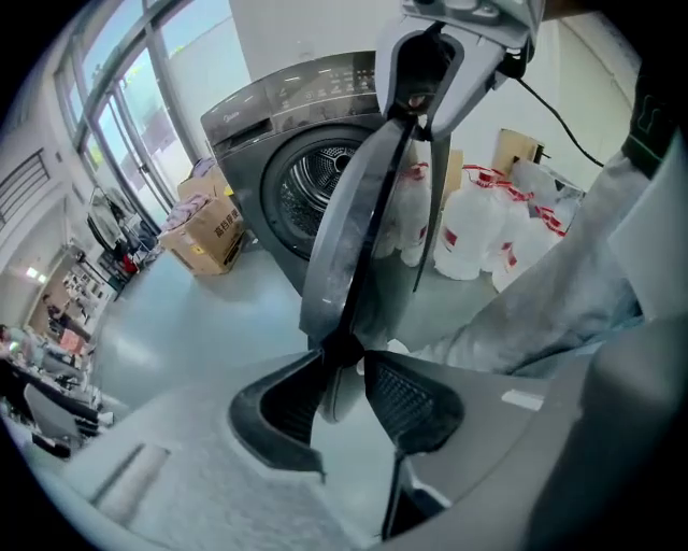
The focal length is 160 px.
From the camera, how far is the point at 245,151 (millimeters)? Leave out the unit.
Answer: 311
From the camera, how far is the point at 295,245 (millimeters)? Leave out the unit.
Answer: 568
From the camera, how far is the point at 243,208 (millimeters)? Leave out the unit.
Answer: 451
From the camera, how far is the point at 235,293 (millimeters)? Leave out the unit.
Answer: 979
